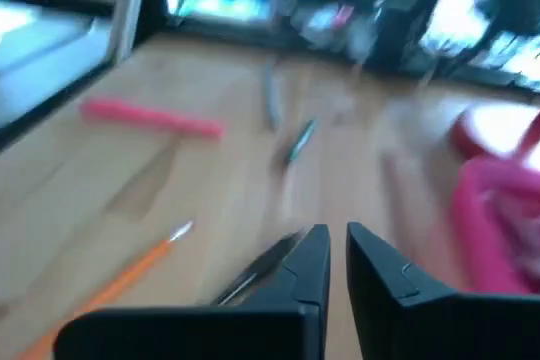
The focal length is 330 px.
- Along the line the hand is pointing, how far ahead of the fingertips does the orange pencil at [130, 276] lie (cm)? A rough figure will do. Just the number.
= 6
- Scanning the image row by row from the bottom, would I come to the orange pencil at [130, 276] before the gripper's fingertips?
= yes
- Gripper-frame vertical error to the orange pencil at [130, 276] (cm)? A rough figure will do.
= down by 6
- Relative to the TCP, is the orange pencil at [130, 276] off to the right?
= no
